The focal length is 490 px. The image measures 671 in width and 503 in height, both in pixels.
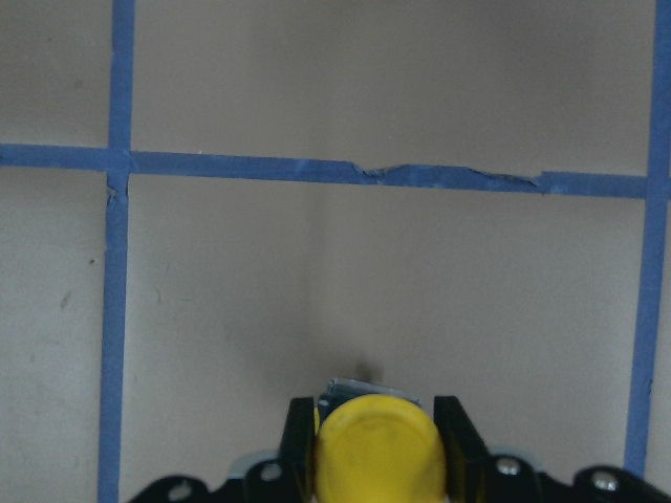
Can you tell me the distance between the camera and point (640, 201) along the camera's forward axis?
21.4 centimetres

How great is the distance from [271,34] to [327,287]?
11.4cm

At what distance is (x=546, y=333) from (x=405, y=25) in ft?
0.490

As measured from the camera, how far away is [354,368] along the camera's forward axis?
0.720 feet

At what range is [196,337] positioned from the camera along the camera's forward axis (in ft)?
0.721

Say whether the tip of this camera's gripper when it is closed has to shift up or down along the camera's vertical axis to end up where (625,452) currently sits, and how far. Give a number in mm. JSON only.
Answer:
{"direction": "down", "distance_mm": 33}

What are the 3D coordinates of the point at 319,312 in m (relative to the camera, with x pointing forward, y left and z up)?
(0.218, 0.008, -0.027)

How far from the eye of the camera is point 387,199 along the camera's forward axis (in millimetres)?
215

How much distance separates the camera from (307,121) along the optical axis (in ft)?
0.702

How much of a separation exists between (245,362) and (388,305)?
0.069 meters

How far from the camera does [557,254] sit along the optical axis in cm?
21.5

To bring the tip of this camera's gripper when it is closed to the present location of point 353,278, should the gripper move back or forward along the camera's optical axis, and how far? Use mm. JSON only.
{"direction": "forward", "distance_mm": 57}

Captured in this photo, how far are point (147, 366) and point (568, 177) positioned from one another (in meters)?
0.206

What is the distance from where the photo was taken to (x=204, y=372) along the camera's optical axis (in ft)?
0.724

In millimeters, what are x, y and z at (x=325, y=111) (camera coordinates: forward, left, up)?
(214, 5, 61)

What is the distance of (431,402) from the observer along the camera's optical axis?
0.219 meters

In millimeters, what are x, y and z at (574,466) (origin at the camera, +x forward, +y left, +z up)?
(220, -107, -98)

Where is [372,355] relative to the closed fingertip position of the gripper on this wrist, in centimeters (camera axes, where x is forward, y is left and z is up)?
(5.9, -0.4, 1.1)

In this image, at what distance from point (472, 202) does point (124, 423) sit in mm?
186

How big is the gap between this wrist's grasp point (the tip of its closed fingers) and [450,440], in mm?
31

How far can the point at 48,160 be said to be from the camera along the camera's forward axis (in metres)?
0.217

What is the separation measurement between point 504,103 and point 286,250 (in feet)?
0.378
